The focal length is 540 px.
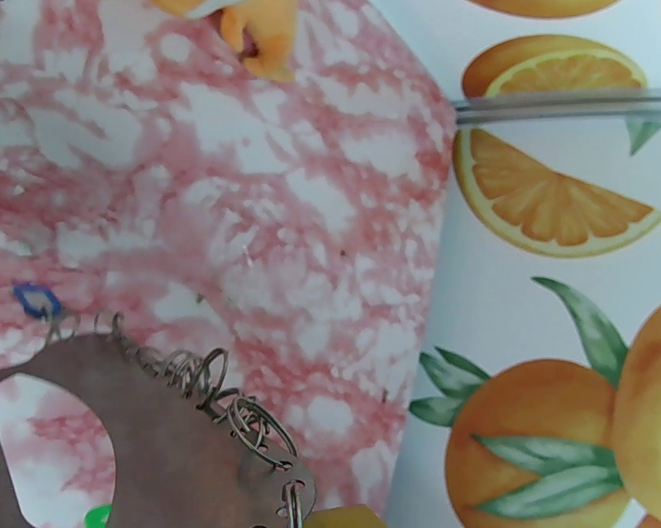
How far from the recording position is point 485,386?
27.29 inches

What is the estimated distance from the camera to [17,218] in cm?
28.6

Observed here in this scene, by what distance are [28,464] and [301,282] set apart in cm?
29.9

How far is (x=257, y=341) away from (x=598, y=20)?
21.82 inches

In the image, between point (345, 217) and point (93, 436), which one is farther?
point (345, 217)

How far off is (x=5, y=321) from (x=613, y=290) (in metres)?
0.668

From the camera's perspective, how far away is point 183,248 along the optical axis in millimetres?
395

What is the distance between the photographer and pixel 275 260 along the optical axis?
18.87 inches

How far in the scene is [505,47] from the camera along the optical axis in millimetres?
658

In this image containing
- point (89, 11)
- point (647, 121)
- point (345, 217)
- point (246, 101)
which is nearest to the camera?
point (89, 11)

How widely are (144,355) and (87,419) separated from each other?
65 mm

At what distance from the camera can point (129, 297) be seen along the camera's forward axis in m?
0.357

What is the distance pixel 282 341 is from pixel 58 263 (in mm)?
232

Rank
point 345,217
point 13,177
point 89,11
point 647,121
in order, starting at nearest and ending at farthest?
point 13,177
point 89,11
point 345,217
point 647,121

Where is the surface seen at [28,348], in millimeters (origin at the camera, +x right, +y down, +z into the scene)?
(-187, 51, 293)

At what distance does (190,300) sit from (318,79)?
10.43 inches

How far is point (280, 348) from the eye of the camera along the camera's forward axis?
1.599 ft

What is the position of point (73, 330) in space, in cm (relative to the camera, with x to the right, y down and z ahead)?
(-16.7, 4.2, 32.1)

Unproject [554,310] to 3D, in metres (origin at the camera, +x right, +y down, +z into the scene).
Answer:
(0.301, 0.058, 0.670)

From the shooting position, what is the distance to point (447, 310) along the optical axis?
2.498 ft

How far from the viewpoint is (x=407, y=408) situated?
692 millimetres

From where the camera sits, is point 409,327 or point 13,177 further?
point 409,327

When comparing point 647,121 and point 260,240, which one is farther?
point 647,121
